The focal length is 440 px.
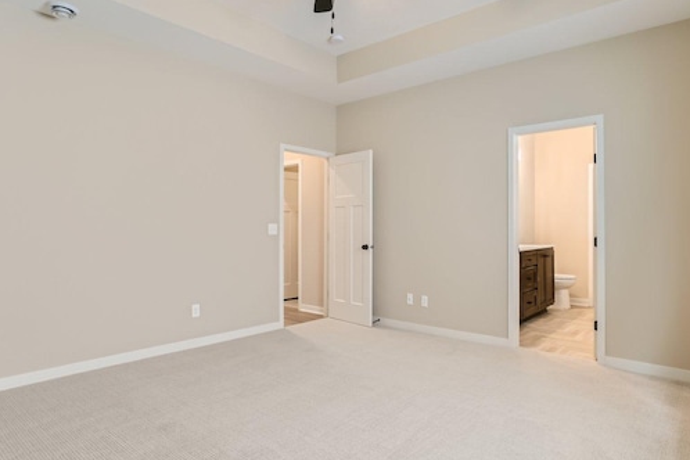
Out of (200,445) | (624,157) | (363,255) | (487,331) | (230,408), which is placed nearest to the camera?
(200,445)

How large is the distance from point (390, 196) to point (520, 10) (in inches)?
91.5

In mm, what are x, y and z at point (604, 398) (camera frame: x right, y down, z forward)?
(1696, 1098, 2773)

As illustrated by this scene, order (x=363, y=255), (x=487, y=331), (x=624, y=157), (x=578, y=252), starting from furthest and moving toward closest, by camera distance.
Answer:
(x=578, y=252) → (x=363, y=255) → (x=487, y=331) → (x=624, y=157)

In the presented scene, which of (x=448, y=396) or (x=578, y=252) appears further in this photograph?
(x=578, y=252)

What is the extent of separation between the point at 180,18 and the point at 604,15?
3.18 metres

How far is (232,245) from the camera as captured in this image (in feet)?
14.9

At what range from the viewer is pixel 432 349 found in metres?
4.01

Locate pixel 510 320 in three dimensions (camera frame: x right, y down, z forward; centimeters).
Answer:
(156, 85, 404)

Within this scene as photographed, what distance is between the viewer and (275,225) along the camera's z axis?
16.0ft

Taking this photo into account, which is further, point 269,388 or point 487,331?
point 487,331

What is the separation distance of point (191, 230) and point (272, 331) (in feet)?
4.57

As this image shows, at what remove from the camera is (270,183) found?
4844mm

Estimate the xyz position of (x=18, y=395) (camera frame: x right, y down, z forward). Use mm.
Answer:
(-2174, 1107, 3088)

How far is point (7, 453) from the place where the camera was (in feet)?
7.51

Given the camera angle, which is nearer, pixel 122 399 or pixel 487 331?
pixel 122 399

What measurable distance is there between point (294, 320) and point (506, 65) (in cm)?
368

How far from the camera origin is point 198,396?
9.77 ft

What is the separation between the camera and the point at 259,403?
2.83 m

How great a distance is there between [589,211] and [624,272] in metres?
3.16

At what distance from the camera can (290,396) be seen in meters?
2.94

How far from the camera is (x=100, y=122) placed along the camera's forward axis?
3.68 metres

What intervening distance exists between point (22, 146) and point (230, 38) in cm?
176
